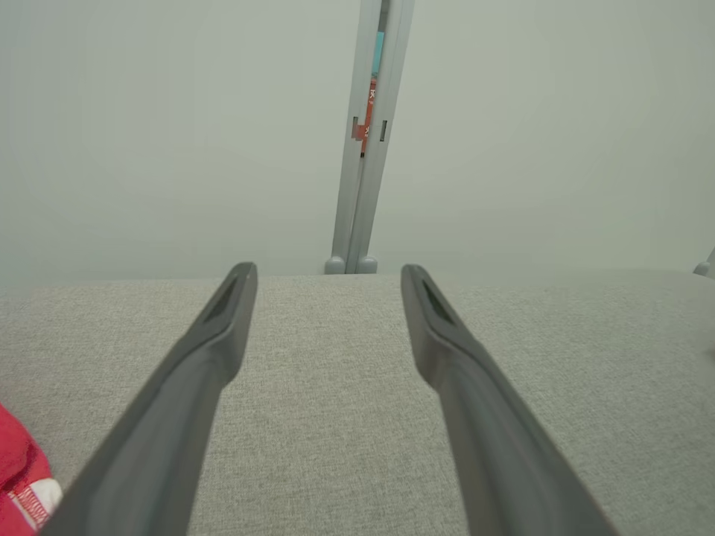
From where the picture was taken, the wall @ (63, 111) is about 47 centimeters away.
The z-distance from the camera to the point at (637, 517) is 21 centimeters.
The point at (78, 232) is at a depth of 56 centimeters.
From the wall @ (63, 111) to the point at (43, 147) it is 7 centimeters.
Of the two, the point at (400, 374) and the point at (247, 444), the farther is the point at (400, 374).
In the real scene, the point at (400, 374) and the point at (78, 232) are separated by 59 centimeters, point to point.
The distance between the lens and the point at (38, 29) is 42 centimeters.
The distance from the camera to the point at (43, 147) comes out to 48 centimeters.
